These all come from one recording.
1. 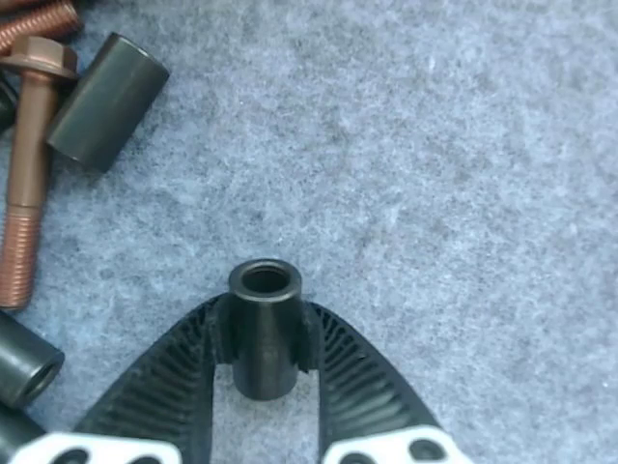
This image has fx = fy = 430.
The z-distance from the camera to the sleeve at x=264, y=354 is 109 millimeters.
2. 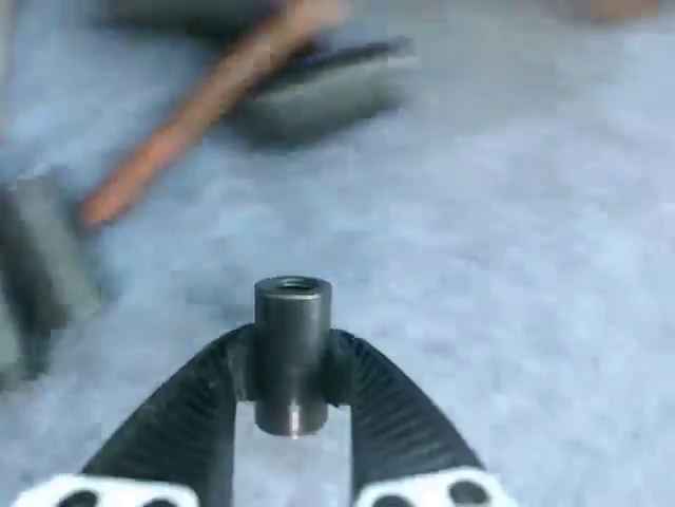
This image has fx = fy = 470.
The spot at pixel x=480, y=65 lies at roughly 131 millimeters from the camera.
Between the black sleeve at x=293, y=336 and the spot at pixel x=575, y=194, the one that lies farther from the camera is the spot at pixel x=575, y=194.
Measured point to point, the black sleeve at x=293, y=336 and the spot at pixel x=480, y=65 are 89 millimeters apart.
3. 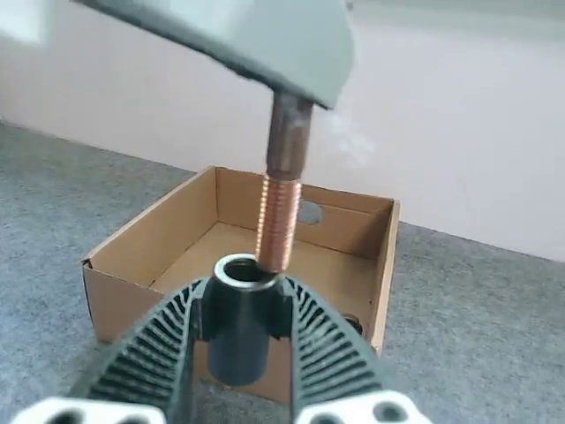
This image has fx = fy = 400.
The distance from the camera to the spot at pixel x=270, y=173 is 97 millimeters.
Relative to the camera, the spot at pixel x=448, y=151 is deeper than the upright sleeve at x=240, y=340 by 294 millimeters.
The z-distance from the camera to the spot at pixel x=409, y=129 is 416 millimeters.
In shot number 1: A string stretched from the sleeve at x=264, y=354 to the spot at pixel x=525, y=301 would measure 79 millimeters.
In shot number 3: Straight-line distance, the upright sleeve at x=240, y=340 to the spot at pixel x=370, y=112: 356 millimeters.
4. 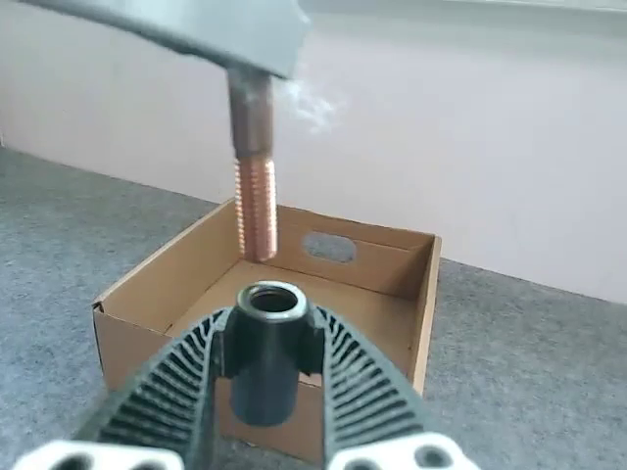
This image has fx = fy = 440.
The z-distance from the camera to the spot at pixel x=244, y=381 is 118 millimeters.
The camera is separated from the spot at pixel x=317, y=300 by 370 millimeters.
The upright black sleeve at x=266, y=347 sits 111 millimeters from the camera.
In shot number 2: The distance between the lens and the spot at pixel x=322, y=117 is 124 millimeters.
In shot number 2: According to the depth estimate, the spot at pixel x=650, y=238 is 148 millimeters from the camera.
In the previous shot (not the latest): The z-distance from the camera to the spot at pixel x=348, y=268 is 364 millimeters.
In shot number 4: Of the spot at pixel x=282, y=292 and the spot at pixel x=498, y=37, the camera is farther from the spot at pixel x=498, y=37.
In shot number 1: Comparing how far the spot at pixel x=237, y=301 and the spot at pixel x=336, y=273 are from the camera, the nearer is the spot at pixel x=237, y=301.
